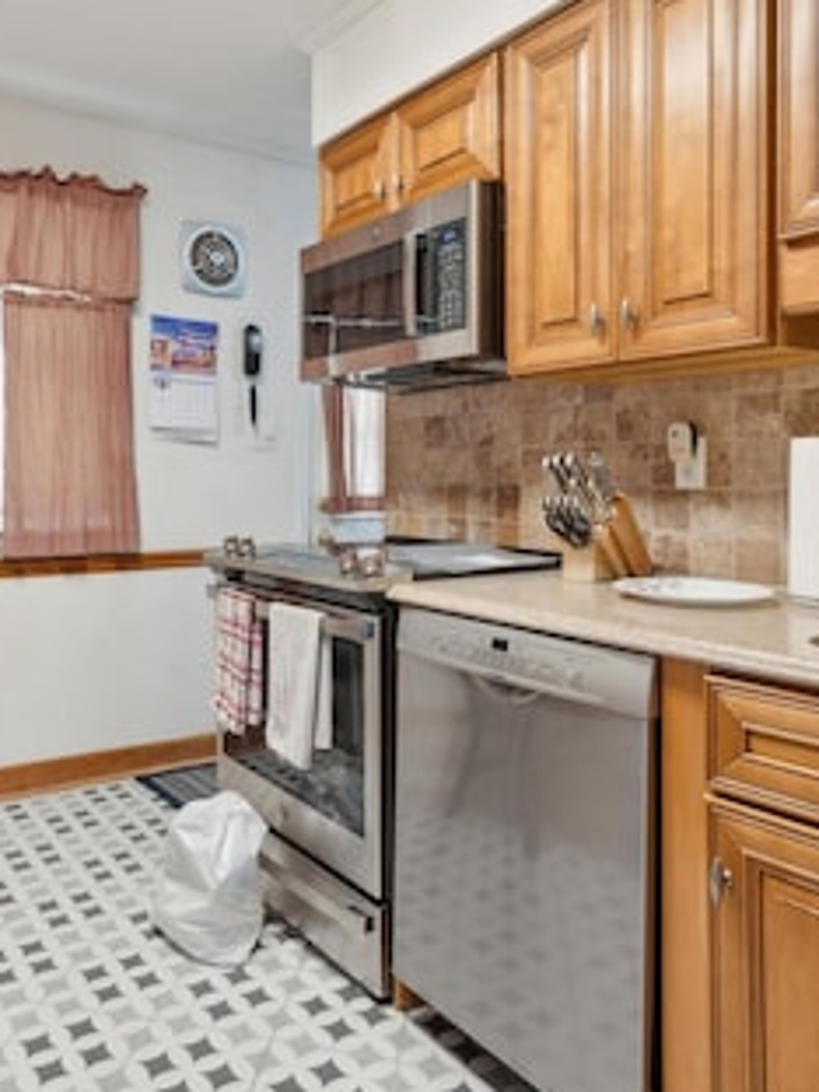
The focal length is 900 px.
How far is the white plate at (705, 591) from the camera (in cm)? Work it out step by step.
Edges: (614, 589), (778, 589)
Real size ≈ 31.8 cm
Apparent size = 778 - 614 = 164 px
Depth = focal length · real size / apparent size = 900 · 31.8 / 164 = 174.5 cm
